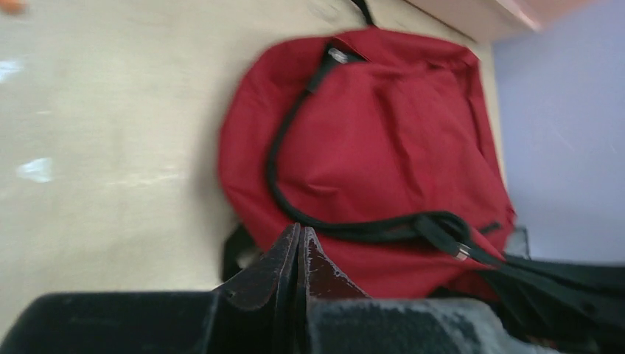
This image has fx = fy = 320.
Depth to pixel [304, 105], please. A rough figure will do.
Answer:
Looks like 29 centimeters.
I'm trying to tell which is farther from the camera, pixel [544, 105] or pixel [138, 106].
Answer:
Pixel [544, 105] is further.
What is the distance between the camera and pixel [40, 86]? A rough figure will do.
Answer:
23 centimeters.
